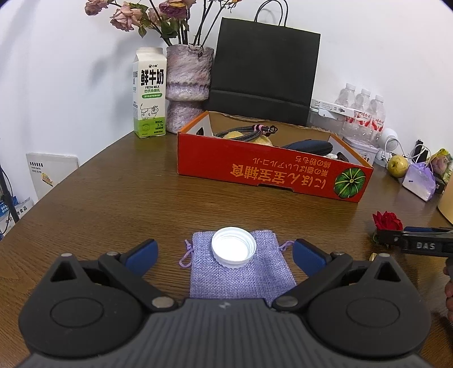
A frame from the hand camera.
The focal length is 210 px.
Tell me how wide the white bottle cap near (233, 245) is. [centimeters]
~4.1 centimeters
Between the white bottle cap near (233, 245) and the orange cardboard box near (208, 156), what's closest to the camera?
The white bottle cap
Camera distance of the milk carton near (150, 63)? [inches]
~16.2 inches
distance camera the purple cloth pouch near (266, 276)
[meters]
~0.182 meters
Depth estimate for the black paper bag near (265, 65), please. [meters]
~0.445 meters
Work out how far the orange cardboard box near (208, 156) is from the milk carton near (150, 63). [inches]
~12.0 inches
